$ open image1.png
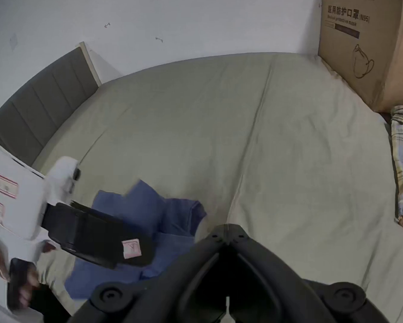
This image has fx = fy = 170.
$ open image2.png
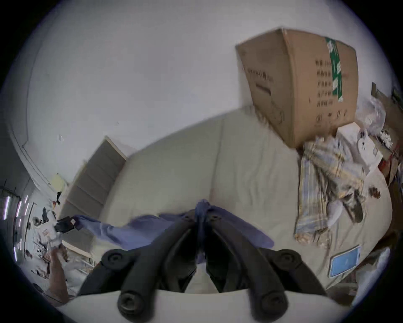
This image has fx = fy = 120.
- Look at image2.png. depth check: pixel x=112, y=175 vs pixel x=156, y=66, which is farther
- I think pixel x=112, y=175.
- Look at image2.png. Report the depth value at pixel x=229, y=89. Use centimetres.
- That's 81.9 cm.
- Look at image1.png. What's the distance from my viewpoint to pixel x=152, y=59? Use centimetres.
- Around 94.3 cm.
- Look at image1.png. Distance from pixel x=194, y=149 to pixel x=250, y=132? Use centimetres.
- Straight line: 13.1 cm.
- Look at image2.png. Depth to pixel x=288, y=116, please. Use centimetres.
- It's about 39.1 cm away.
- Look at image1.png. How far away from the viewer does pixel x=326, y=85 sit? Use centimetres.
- 44.7 cm or so.
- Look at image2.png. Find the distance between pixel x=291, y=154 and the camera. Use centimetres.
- That's 44.1 cm.
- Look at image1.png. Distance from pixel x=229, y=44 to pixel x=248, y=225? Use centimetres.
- 94.6 cm
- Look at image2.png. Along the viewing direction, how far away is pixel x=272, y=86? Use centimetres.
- Its depth is about 41.1 cm.
